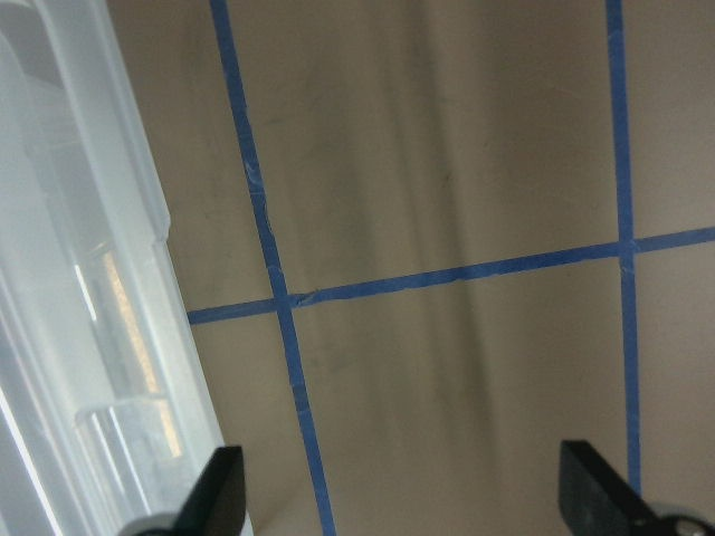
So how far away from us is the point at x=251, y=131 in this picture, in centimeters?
32.9 centimeters.
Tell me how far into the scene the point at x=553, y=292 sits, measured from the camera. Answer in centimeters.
35.6 centimeters.
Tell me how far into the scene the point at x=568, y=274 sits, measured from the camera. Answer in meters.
0.353 meters.
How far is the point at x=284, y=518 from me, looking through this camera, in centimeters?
39.7 centimeters.
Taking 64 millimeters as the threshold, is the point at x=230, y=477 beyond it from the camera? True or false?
True.
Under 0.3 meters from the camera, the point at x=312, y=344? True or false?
False.
